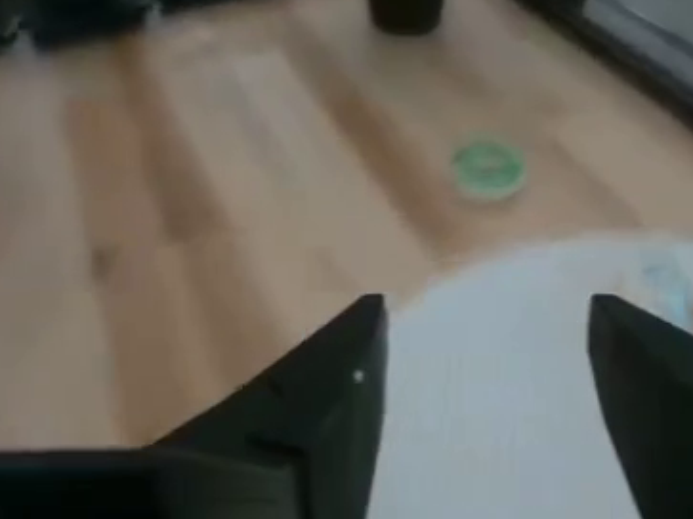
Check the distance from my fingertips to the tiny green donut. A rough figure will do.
12 inches
